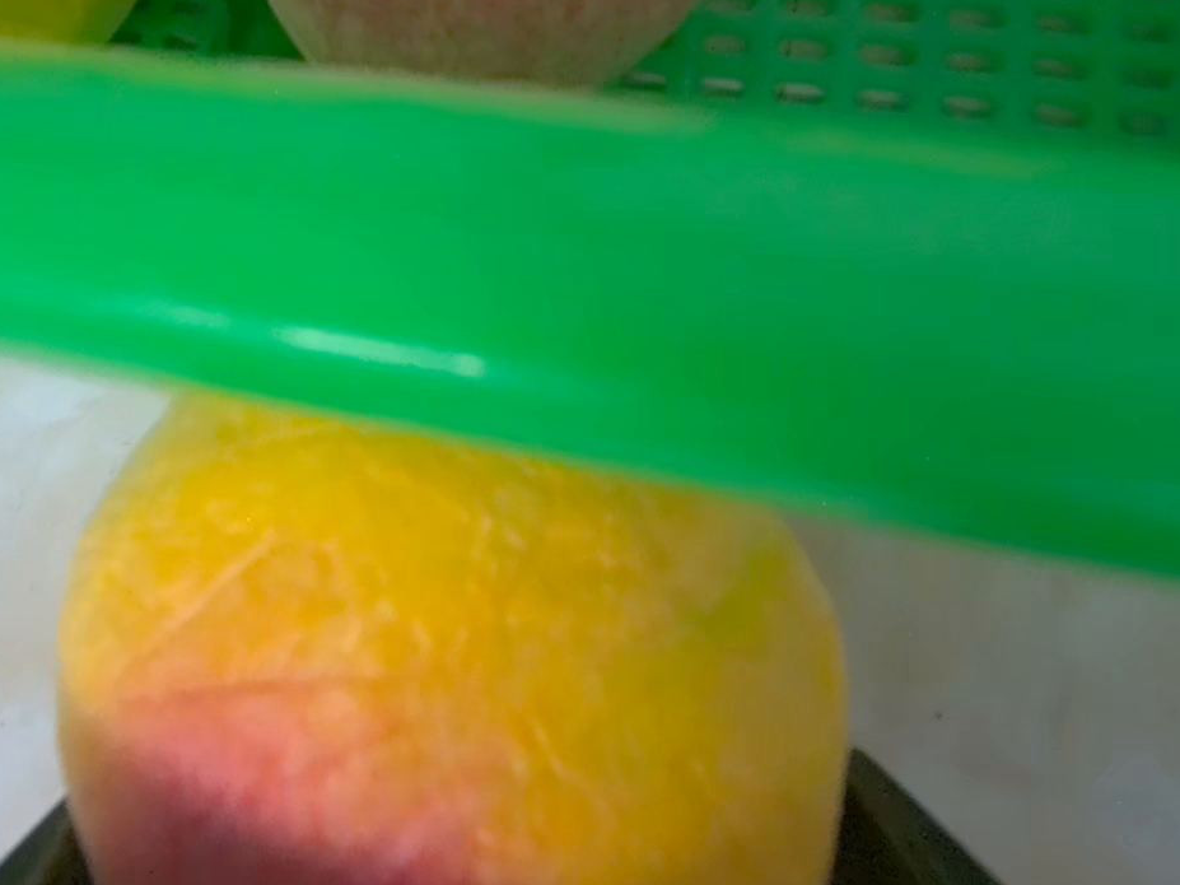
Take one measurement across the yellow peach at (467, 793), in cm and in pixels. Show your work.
True size ≈ 6.4 cm
Opposite edges: (59, 723), (831, 857)
Size in the image = sqrt((831 - 59)^2 + (857 - 723)^2) = 784 px
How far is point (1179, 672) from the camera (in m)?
0.109
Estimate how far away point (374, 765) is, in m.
0.062
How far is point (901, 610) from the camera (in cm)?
11.7
